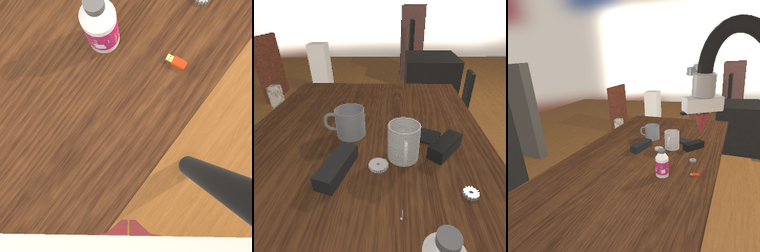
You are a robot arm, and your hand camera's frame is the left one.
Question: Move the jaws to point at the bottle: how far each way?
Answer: 42 mm left, 204 mm up.

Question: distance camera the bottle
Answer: 345 mm.

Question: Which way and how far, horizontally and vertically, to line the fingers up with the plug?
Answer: 84 mm right, 172 mm up.

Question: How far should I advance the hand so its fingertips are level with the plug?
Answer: 278 mm.

